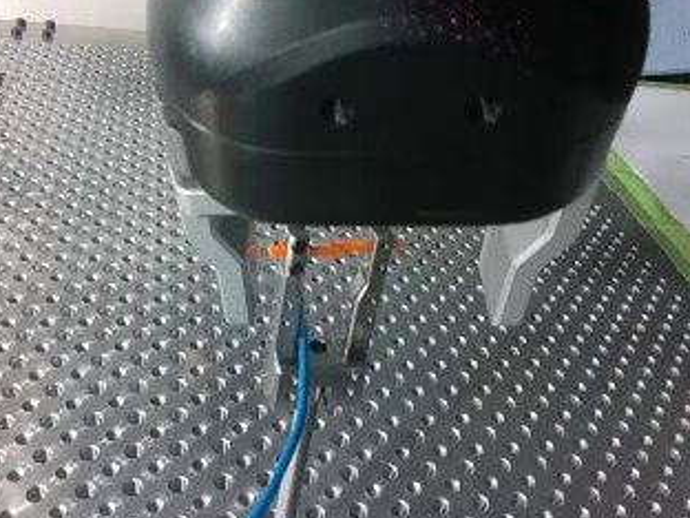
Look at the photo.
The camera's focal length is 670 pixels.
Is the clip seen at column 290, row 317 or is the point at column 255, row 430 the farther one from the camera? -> The point at column 255, row 430, by depth.
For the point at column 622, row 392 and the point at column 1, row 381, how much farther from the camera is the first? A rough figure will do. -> Approximately 7 cm.
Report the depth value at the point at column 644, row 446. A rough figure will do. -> The depth is 37 cm.
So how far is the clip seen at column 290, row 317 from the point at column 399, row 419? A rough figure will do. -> Estimated: 18 cm.
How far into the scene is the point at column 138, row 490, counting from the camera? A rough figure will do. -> The depth is 30 cm.
